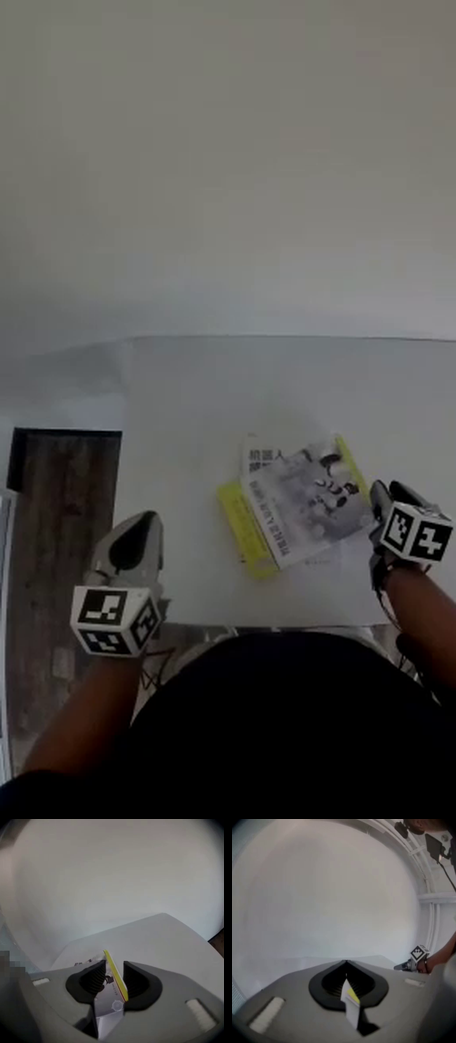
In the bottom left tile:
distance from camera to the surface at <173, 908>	36.2 cm
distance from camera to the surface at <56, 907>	42.6 cm
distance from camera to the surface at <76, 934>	53.0 cm
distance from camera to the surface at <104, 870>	30.5 cm
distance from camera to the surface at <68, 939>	55.7 cm
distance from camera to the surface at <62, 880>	32.7 cm
